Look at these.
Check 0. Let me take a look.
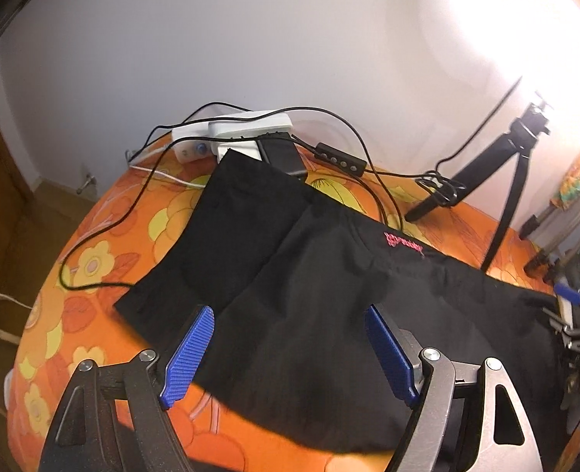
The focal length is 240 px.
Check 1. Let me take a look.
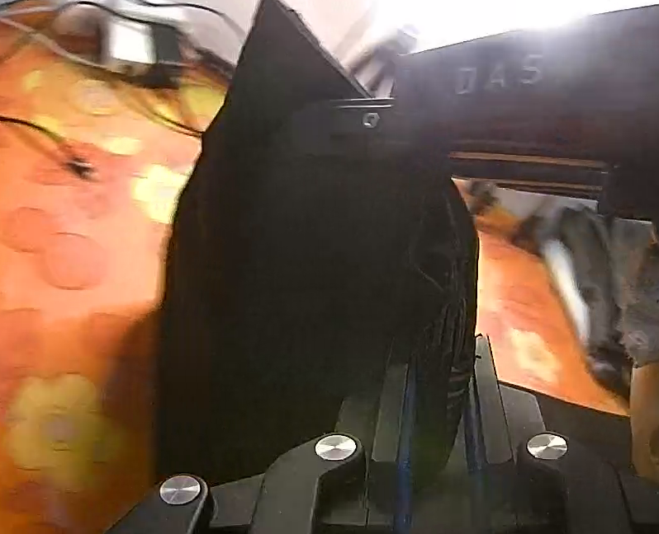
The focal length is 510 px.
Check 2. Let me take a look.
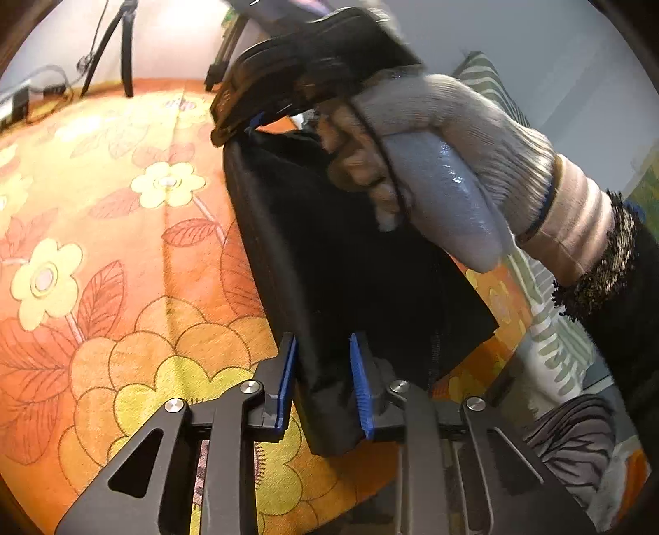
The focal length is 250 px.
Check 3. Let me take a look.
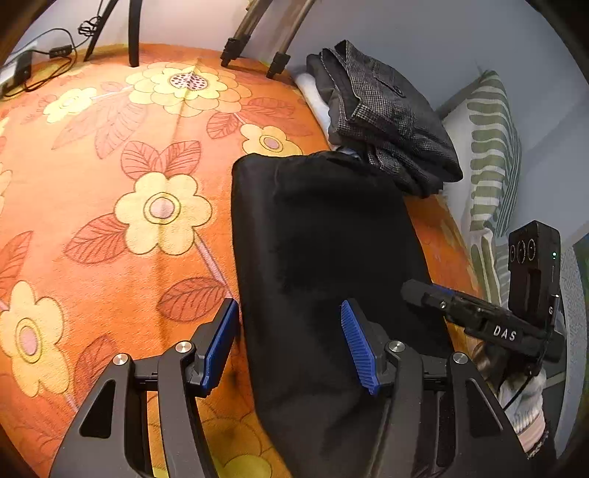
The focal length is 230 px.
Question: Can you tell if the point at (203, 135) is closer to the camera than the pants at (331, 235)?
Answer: no

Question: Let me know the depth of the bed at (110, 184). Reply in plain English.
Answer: Depth: 11.3 cm.

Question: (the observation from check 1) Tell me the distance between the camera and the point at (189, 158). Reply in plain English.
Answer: The camera is 45.2 cm from the point at (189, 158).

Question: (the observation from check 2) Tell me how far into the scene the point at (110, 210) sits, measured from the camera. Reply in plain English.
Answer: Looks like 12.8 cm.

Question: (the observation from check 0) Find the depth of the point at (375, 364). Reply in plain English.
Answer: Around 14.3 cm.

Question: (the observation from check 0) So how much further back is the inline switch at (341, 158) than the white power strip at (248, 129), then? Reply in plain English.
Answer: The inline switch at (341, 158) is 4.4 cm farther back.

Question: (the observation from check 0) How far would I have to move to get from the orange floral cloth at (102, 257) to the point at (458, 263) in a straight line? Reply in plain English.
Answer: Looks like 38.4 cm.

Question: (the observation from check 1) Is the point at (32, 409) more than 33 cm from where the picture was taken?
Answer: no

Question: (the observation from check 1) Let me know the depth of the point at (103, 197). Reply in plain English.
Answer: About 37.1 cm from the camera.

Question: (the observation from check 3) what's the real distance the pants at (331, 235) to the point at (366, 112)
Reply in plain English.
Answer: Approximately 14.3 cm.

